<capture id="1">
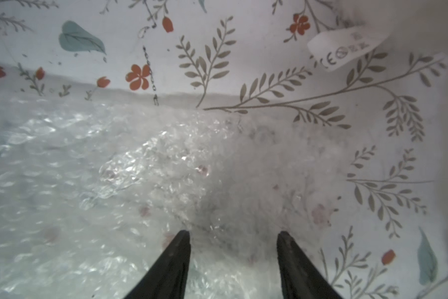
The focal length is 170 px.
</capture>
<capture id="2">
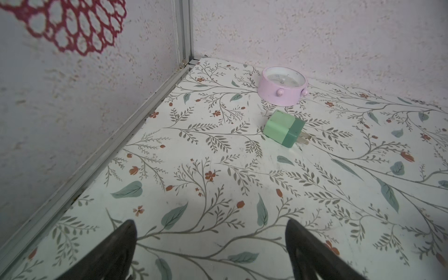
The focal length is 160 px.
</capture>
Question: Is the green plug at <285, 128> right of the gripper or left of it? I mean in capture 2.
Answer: Pretty sure it's right.

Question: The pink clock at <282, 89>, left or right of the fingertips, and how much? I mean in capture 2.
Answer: Around 11.9 cm right.

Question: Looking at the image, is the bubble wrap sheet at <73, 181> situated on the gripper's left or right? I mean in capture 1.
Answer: Left, that's it.

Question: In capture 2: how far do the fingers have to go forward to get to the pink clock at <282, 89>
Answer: Estimated 21.2 cm.

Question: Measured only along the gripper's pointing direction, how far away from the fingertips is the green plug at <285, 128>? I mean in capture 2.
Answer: About 13.4 cm, forward only.

